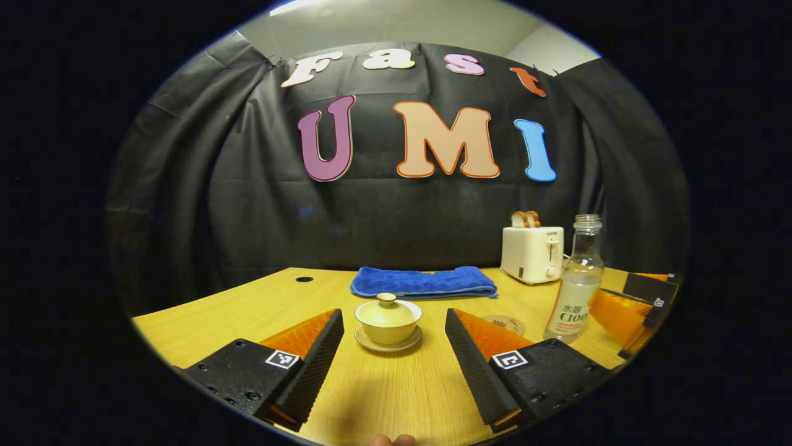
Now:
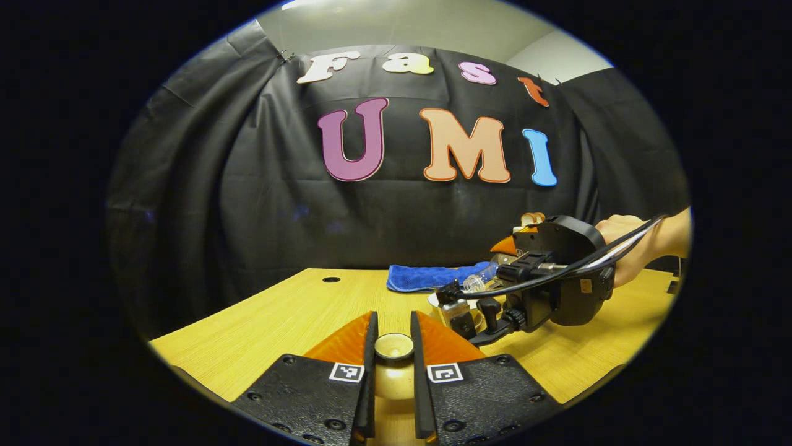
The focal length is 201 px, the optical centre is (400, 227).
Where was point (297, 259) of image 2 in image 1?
[280, 259]
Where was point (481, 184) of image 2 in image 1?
[464, 180]
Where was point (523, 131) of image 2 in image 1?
[515, 122]
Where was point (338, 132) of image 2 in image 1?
[314, 133]
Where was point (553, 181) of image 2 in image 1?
[551, 175]
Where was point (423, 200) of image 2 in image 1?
[399, 198]
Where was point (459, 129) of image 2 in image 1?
[438, 122]
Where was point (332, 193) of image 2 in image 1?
[311, 193]
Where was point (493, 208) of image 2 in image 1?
[479, 206]
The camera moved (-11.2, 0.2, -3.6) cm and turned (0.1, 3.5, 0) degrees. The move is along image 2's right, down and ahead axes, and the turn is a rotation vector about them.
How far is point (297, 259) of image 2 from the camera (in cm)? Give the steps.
In image 1: (280, 259)
Lens distortion: too large to triangulate
Depth by eye ≈ 63.6 cm
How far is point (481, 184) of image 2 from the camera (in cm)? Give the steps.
In image 1: (464, 180)
Lens distortion: too large to triangulate
Depth by eye ≈ 62.5 cm
